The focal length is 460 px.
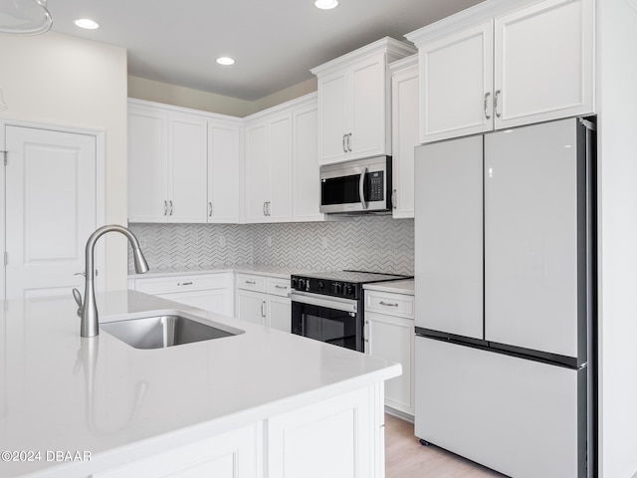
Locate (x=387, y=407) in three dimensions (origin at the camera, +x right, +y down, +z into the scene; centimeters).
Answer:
(48, 118, 321)

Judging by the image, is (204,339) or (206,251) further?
(206,251)

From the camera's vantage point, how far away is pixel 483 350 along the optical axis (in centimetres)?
239

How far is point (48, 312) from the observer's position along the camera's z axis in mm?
2037

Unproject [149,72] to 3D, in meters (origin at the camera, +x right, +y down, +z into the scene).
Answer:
(-1.62, -1.60, 4.39)

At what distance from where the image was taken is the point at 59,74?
3484 mm

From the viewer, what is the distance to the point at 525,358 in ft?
7.27

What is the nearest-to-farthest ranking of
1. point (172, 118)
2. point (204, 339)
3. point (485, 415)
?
point (204, 339) → point (485, 415) → point (172, 118)

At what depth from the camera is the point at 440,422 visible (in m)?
2.62

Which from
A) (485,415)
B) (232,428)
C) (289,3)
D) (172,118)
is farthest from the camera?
(172,118)

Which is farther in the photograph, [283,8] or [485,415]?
[283,8]

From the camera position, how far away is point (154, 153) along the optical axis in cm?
434

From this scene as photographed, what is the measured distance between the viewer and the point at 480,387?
241 centimetres

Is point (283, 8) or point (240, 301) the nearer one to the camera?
point (283, 8)

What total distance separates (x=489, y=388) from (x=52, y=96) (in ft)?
11.8

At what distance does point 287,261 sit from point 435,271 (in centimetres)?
259

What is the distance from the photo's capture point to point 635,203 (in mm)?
2383

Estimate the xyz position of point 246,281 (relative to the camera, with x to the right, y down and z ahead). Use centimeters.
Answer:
(-72, 42, 459)

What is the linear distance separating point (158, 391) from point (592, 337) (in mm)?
1940

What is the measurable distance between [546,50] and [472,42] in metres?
0.43

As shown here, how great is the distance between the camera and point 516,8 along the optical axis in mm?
2293

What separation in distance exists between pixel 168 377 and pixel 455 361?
182 cm

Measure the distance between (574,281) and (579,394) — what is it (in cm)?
51
